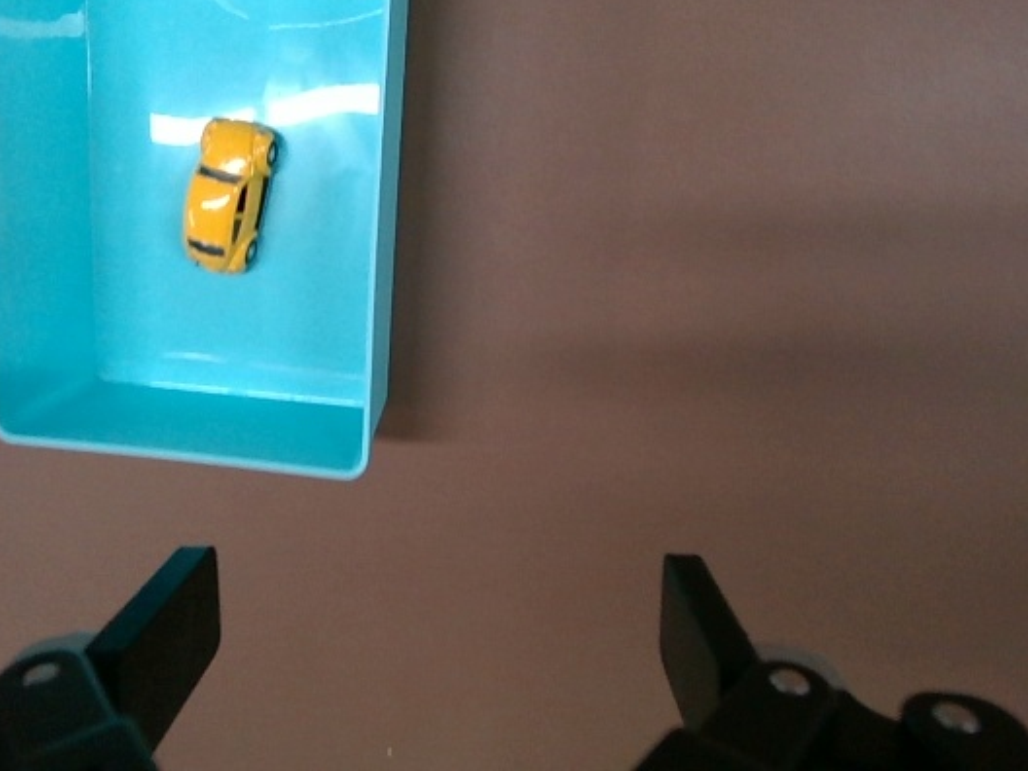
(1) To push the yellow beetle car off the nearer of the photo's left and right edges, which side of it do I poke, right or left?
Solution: Right.
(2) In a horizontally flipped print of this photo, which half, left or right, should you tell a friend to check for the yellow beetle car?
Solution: Right.
